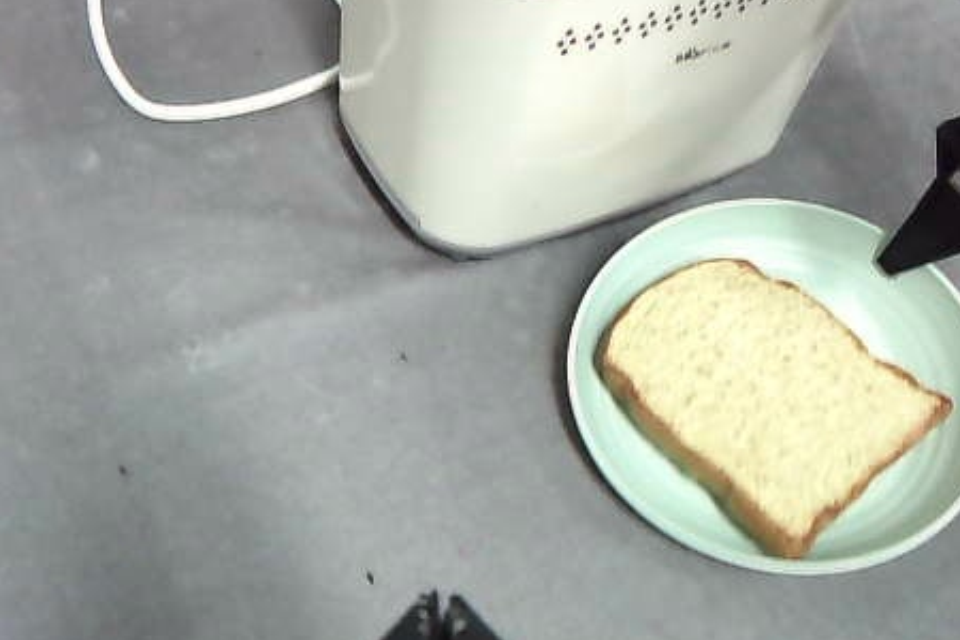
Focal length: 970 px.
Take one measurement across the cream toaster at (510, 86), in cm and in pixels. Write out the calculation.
Physical size ≈ 24.5 cm
Edge pixels: (340, 86), (805, 86)
Apparent size = 805 − 340 = 465 px
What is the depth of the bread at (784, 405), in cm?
47.3
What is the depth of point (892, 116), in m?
0.62
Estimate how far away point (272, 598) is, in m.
0.42
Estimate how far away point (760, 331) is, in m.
0.49
